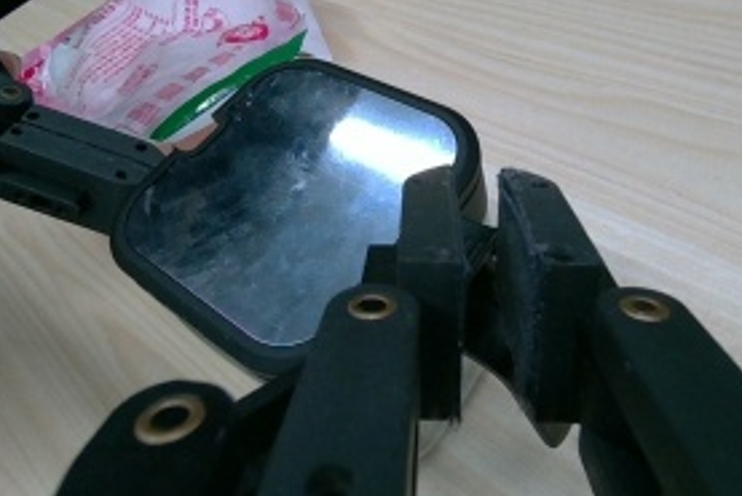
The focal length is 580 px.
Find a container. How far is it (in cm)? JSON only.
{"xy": [287, 213], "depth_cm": 11.5}
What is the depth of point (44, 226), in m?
0.28
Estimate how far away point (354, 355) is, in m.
0.06
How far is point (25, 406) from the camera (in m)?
0.22
